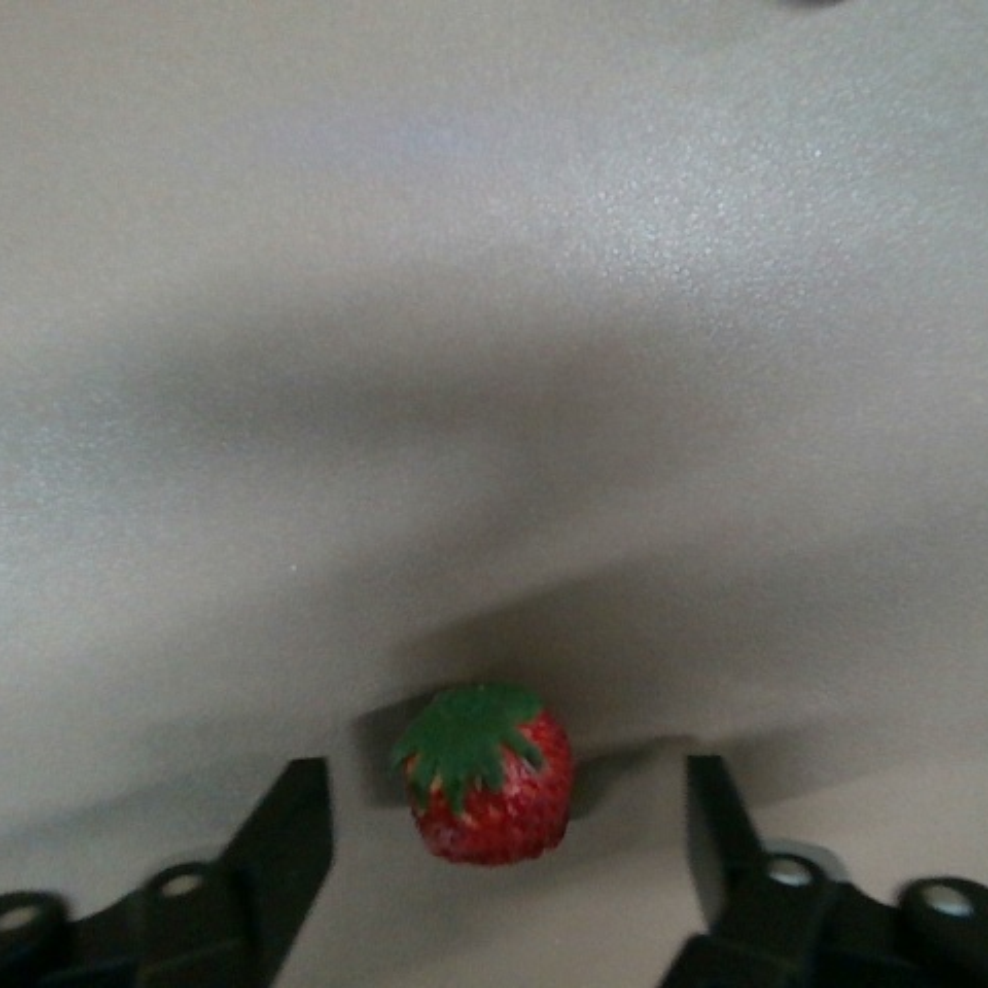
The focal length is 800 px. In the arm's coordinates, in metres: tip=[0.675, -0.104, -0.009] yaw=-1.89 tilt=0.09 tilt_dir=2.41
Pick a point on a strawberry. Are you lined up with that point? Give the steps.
Strawberry: pixel (492, 779)
Going straight down, the gripper lands at: (508, 787)
Gap right in the picture ~ -0.001 m
Gap up in the picture ~ 0.012 m
Picture right, in the arm's axes = (cos(yaw), sin(yaw)) = (cos(-1.89), sin(-1.89)) = (-0.314, -0.949)
Picture up, in the arm's axes = (-sin(yaw), cos(yaw)) = (0.949, -0.314)
Move = gap right * picture right + gap up * picture up = -0.001 * (-0.314, -0.949) + 0.012 * (0.949, -0.314) = (0.012, -0.003) m
Target = tip + move = (0.675, -0.104) + (0.012, -0.003) = (0.687, -0.107) m
Distance to move = sqrt(0.012**2 + (-0.003)**2) = 0.012 m
Lined up (within 0.02 m)? 0.012 < 0.02, so yes
